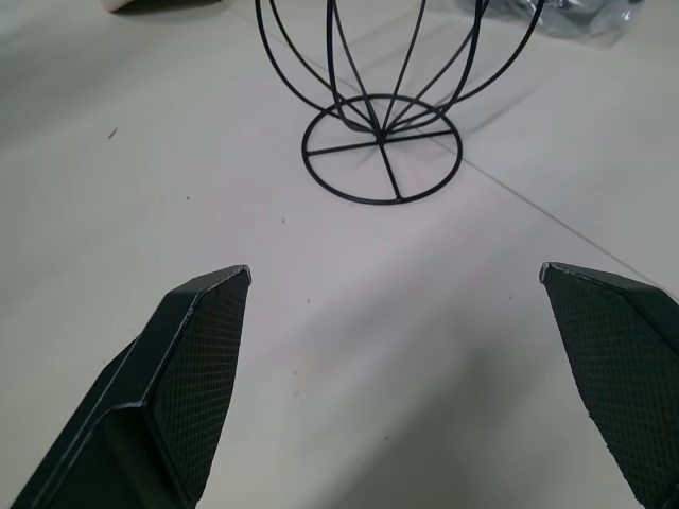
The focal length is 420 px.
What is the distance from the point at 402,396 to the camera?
19.9cm

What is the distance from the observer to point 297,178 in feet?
0.98

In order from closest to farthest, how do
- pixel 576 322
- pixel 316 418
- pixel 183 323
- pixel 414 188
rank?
pixel 183 323 < pixel 576 322 < pixel 316 418 < pixel 414 188

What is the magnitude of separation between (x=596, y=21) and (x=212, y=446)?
49.0 cm

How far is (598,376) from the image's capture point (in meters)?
0.08

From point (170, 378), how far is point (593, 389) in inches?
3.15

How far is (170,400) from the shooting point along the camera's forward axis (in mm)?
62

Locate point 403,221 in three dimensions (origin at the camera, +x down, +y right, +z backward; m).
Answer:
(-0.021, 0.044, -0.269)

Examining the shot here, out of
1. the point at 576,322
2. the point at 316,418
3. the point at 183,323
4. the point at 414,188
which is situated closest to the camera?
the point at 183,323

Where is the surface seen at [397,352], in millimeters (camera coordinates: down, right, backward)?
(50, 31, -212)

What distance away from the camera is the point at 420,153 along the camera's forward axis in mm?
306

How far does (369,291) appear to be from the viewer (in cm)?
23.6

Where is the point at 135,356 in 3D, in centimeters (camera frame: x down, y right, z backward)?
(1.6, -3.0, -6.3)

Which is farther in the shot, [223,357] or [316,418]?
[316,418]

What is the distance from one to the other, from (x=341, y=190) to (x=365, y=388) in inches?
5.50

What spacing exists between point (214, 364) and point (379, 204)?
21.3cm

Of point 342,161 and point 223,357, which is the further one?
point 342,161

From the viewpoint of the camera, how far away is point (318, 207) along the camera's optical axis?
11.06 inches

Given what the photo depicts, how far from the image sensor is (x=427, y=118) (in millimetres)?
326

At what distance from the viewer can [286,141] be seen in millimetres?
322

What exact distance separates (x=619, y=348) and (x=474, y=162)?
0.793 feet

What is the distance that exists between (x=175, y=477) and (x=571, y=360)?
83 mm

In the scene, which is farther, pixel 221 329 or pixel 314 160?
pixel 314 160
